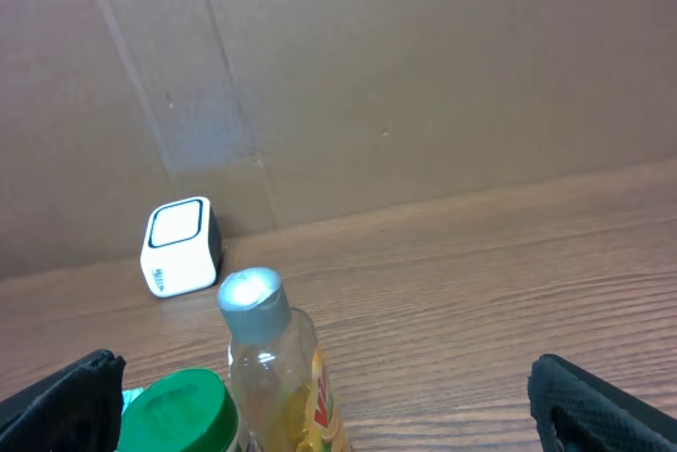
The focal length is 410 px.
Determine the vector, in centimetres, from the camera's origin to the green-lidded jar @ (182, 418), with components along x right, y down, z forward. (-8.8, 11.2, 23.3)
